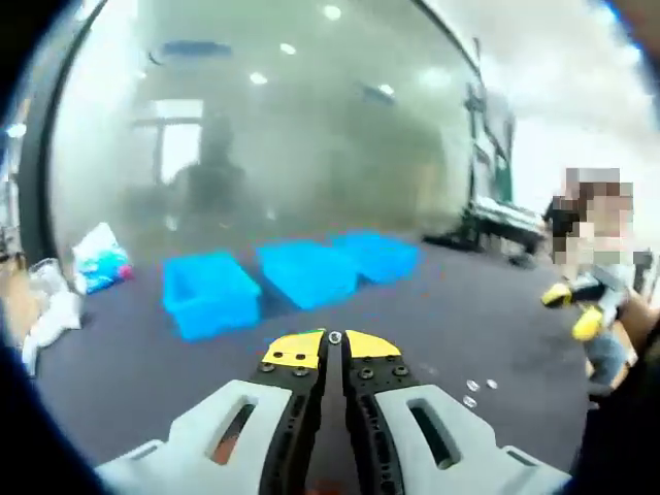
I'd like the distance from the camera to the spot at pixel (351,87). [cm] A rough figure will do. Maybe 59 cm.
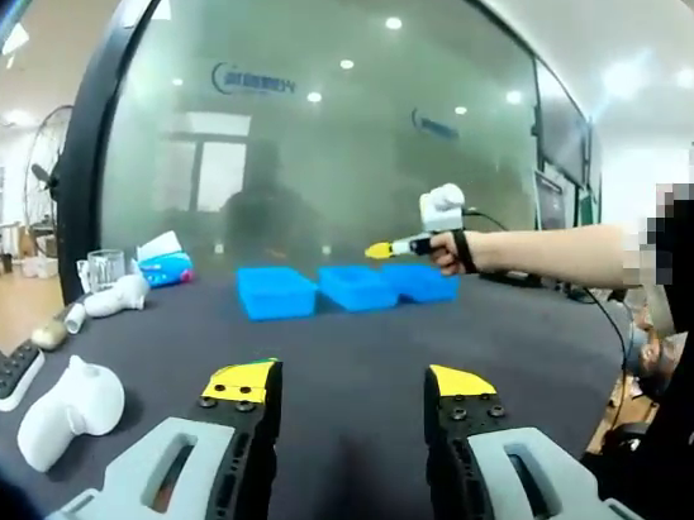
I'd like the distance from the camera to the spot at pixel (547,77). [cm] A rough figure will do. Maybe 57 cm.
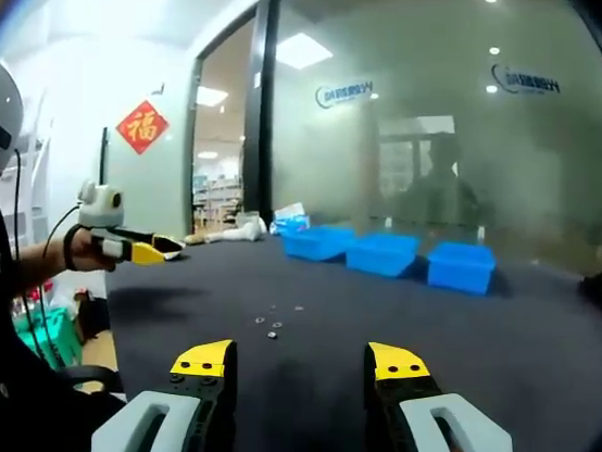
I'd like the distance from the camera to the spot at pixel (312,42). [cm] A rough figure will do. Maybe 77 cm.
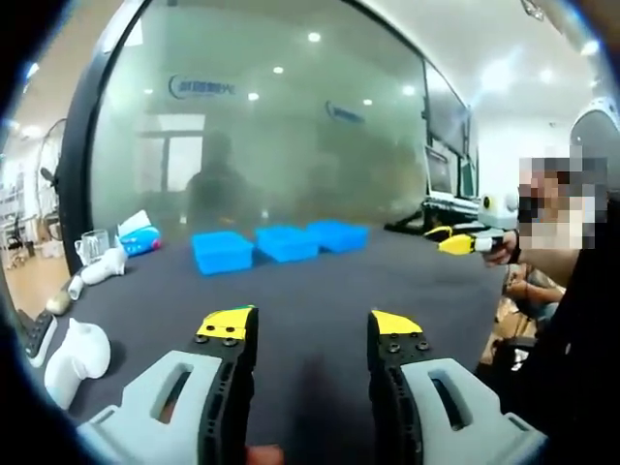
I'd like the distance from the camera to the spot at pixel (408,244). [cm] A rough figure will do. Maybe 69 cm.
